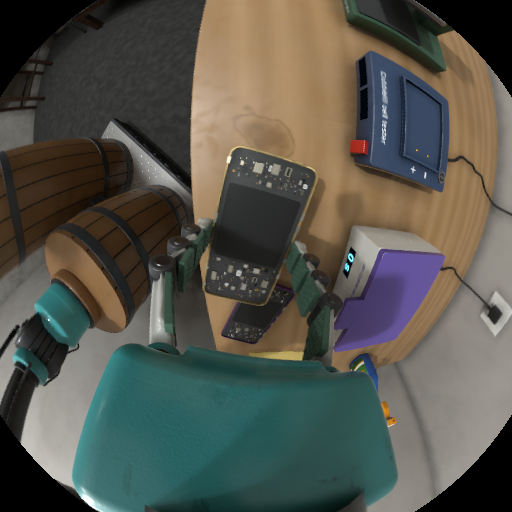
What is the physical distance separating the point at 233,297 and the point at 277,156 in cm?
14.6

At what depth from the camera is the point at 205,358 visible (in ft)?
0.14

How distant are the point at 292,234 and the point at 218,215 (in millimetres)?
66

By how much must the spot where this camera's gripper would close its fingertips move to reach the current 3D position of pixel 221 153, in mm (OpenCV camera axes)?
(-32, -102, 19)

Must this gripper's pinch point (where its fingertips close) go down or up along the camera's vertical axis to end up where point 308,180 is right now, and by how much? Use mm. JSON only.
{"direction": "up", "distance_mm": 54}

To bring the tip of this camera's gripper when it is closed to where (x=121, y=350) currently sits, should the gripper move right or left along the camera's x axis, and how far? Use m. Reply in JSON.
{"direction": "left", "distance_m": 0.029}

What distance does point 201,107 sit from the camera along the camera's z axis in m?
0.14

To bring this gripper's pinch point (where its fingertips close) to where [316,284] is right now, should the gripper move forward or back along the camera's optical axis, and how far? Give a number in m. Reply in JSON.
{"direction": "back", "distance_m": 0.038}

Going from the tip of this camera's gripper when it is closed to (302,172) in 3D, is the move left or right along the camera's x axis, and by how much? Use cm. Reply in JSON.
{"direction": "right", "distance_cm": 4.1}

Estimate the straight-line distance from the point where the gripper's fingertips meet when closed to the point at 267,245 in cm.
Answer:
1.9

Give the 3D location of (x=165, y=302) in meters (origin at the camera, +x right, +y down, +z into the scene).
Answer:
(-0.037, 0.019, 0.066)

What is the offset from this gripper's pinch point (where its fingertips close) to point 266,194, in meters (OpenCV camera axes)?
(0.013, -0.043, -0.011)

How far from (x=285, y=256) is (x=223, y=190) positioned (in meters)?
0.08

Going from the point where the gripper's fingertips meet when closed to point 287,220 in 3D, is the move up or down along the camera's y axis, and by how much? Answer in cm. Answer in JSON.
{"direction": "up", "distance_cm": 2.4}

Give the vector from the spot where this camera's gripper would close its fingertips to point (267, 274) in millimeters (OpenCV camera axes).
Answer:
(16, 24, 29)

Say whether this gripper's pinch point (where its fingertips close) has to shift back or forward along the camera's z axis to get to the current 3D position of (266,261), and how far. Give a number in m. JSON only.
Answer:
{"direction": "forward", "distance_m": 0.021}

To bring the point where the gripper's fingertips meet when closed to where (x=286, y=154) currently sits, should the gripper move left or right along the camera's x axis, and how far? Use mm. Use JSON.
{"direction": "right", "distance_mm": 36}

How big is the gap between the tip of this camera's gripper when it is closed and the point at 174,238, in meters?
0.06

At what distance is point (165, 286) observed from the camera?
7.3 cm

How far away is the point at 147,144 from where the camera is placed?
683 millimetres
